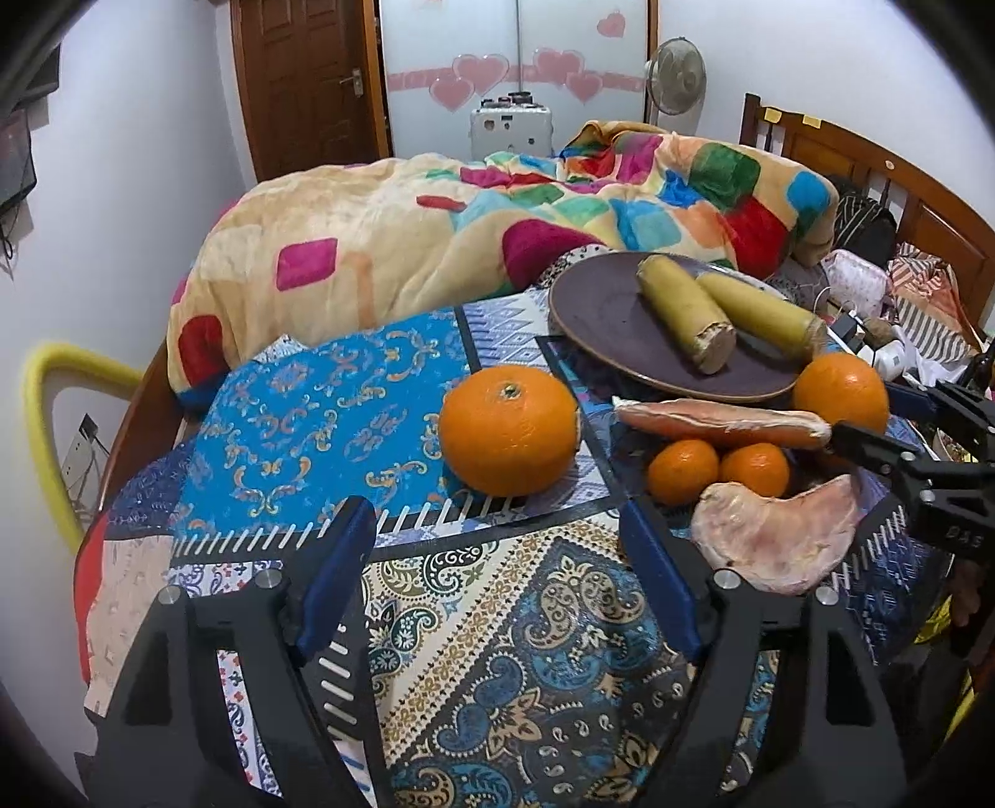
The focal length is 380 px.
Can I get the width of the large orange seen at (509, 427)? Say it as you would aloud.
fifty-nine millimetres
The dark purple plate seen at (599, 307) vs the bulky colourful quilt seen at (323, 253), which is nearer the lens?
the dark purple plate
